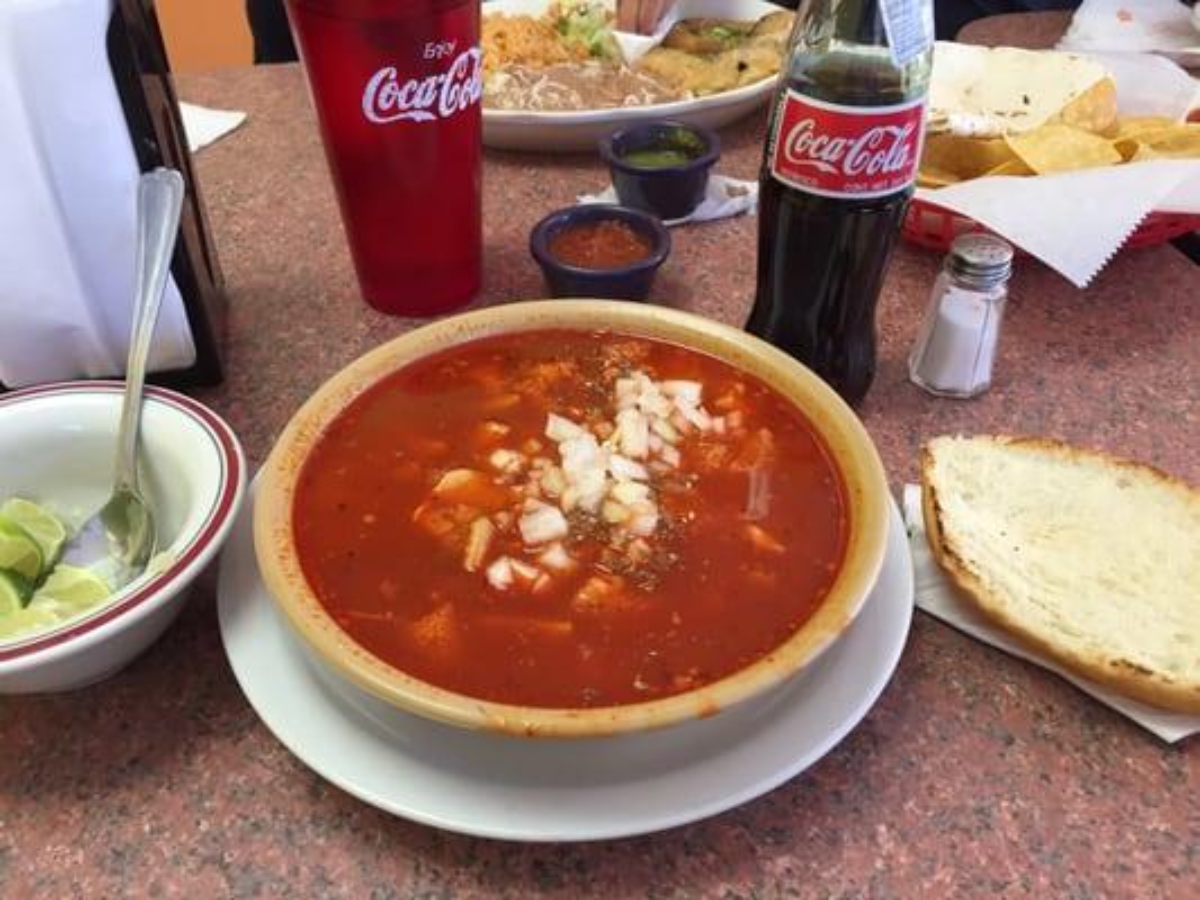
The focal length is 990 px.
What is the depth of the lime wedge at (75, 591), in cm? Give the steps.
Edge pixels: (43, 582), (110, 596)
Real size ≈ 2.3 cm
Size in pixels = √((110 - 43)² + (596 - 582)²) = 68 px
Depth = focal length × real size / size in pixels = 990 × 2.3 / 68 = 33.5 cm
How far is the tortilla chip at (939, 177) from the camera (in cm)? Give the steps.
Edge pixels: (917, 173), (962, 180)
Real size ≈ 2.6 cm
Size in pixels = √((962 - 917)² + (180 - 173)²) = 46 px
Depth = focal length × real size / size in pixels = 990 × 2.6 / 46 = 56.0 cm
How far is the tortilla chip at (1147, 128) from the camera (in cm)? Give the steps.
Edge pixels: (1116, 124), (1179, 124)
Real size ≈ 3.8 cm
Size in pixels = 1179 - 1116 = 63 px
Depth = focal length × real size / size in pixels = 990 × 3.8 / 63 = 59.7 cm
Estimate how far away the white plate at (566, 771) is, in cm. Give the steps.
Edge pixels: (221, 641), (906, 645)
Real size ≈ 20.1 cm
Size in pixels = √((906 - 221)² + (645 - 641)²) = 685 px
Depth = focal length × real size / size in pixels = 990 × 20.1 / 685 = 29.0 cm
